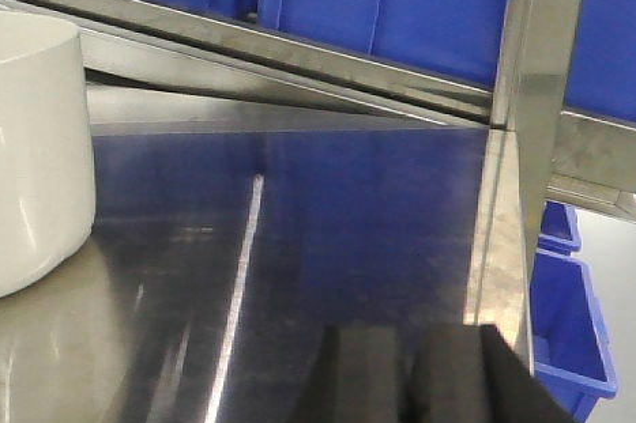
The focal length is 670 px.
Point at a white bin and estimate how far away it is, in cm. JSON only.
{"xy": [21, 151], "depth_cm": 31.1}
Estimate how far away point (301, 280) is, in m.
0.376
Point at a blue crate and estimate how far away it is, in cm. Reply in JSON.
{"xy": [565, 321], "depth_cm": 124.1}
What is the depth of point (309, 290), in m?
0.368
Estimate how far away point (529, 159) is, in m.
0.627
